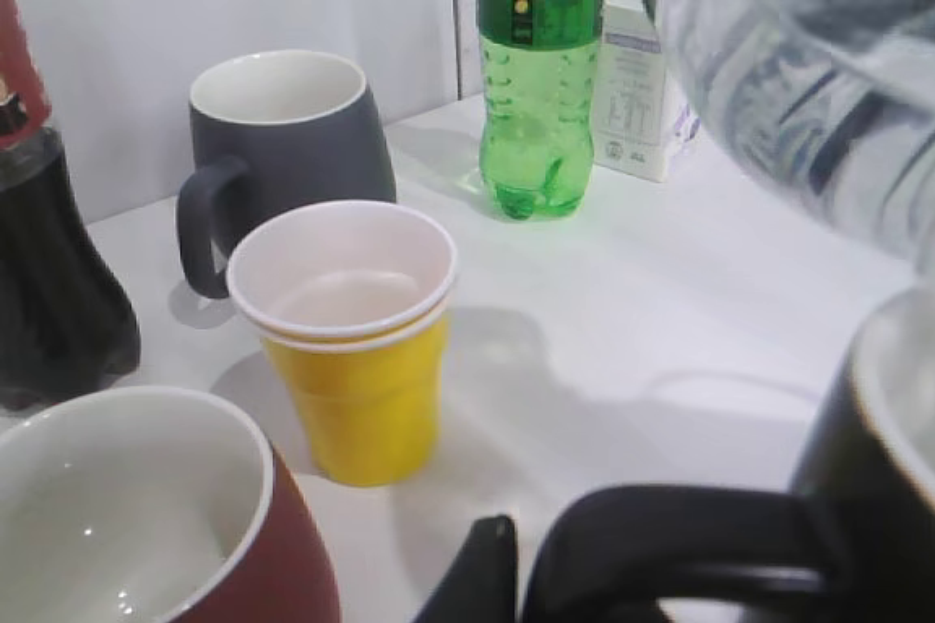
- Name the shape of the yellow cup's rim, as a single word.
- Round
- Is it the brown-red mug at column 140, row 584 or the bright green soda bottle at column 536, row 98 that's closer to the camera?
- The brown-red mug.
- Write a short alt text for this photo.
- Mugs, a disposable cup and drink bottles stand on a white surface, seen from a gripper's camera.
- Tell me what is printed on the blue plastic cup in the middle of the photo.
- The plastic-looking cup in the middle is yellow rather than blue, and no print is visible on it.
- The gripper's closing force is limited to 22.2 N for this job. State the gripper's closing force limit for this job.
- The closing force limit is 22.2 N.
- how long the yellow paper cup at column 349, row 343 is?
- 9.8 centimetres.
